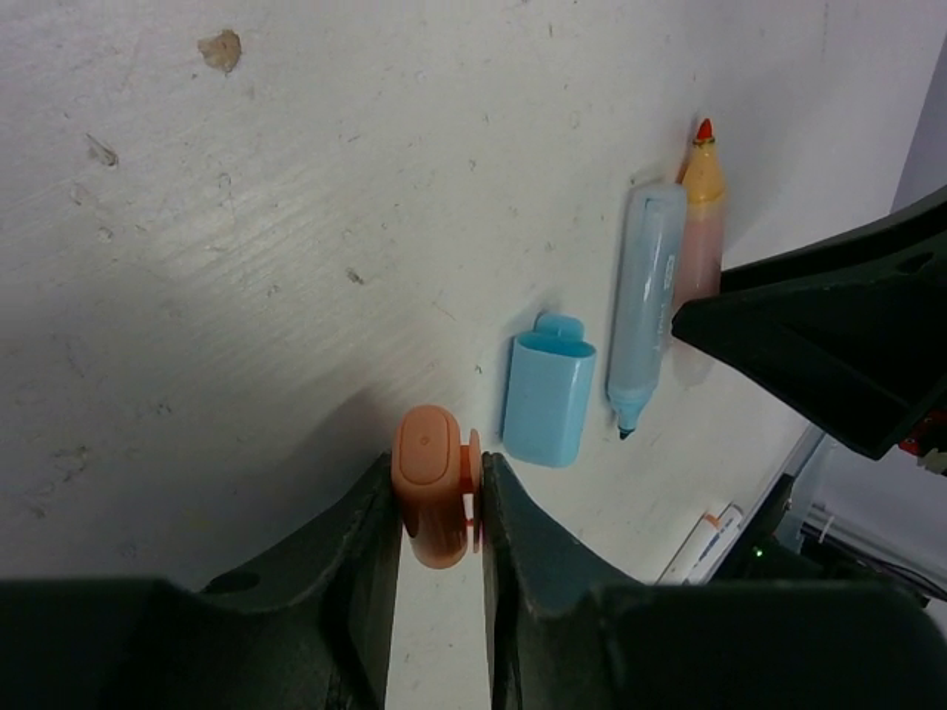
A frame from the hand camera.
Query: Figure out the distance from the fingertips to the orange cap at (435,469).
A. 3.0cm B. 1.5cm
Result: A. 3.0cm
